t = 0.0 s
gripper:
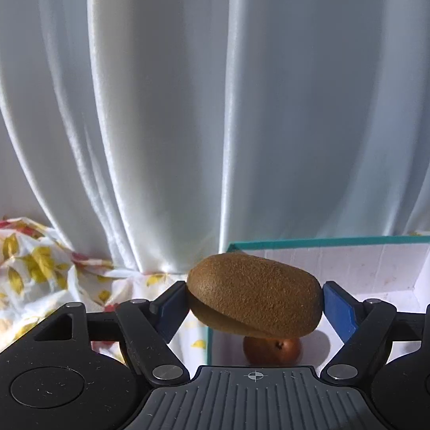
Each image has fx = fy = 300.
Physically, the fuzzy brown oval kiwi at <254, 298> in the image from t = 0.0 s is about 2.6 inches in length.
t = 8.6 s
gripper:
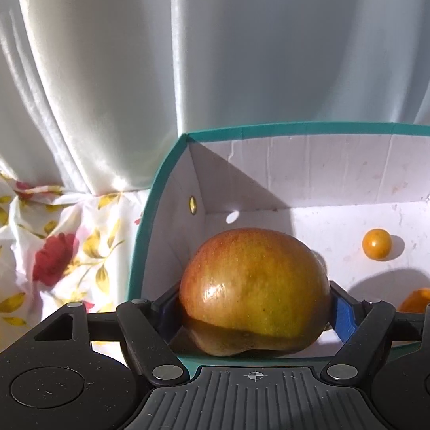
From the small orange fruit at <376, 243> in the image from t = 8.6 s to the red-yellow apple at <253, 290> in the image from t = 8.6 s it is 7.9 inches.
